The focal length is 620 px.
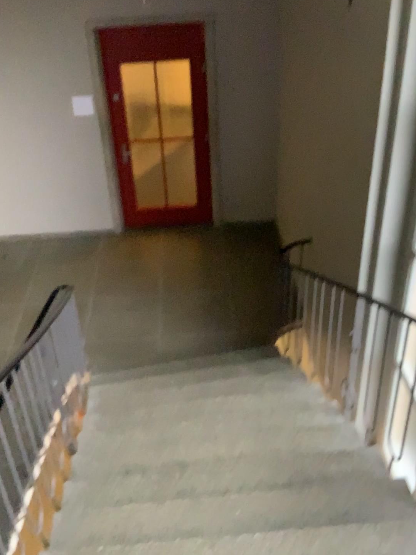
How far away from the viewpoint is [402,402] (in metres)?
3.06

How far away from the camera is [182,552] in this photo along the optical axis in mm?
2440

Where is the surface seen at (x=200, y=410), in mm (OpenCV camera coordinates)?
(-50, 860, 4038)

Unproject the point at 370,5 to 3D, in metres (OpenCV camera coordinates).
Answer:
(0.97, -1.61, 3.63)

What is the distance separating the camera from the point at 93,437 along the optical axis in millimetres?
3721

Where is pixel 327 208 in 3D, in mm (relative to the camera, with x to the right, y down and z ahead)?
(871, -503, 4508)

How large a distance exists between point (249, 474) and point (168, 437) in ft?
2.37

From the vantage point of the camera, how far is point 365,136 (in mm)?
4024

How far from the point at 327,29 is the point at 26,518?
3.30m

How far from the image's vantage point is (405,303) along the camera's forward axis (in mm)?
3561

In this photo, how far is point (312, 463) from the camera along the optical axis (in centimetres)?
317

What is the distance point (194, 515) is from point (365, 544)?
0.72 m

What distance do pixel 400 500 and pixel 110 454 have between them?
60.5 inches

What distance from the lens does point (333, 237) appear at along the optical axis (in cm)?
448

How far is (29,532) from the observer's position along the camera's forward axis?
2349 millimetres

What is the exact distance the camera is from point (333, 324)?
14.4 feet

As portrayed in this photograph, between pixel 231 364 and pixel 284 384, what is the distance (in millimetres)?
595
